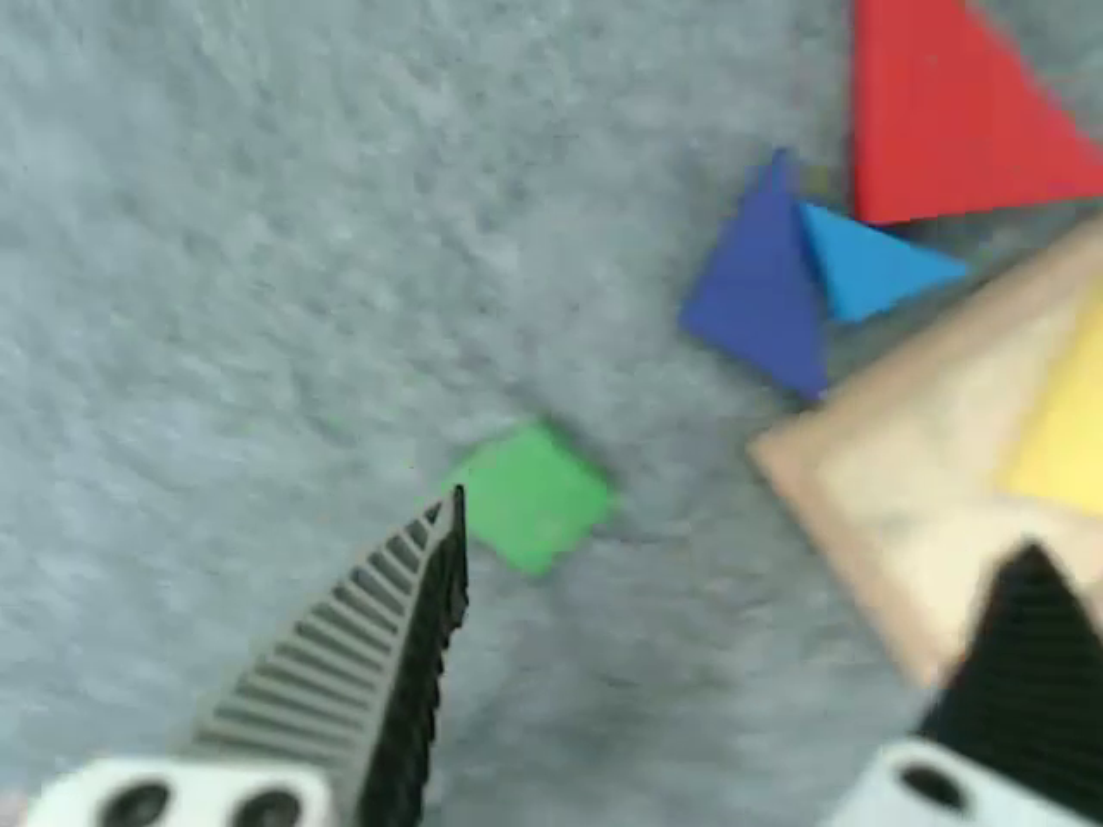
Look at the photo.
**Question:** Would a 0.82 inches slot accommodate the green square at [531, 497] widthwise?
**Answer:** Nope

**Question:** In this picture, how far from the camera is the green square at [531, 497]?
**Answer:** 8.4 inches

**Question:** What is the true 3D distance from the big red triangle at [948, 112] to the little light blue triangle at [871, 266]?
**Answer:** 1.5 inches

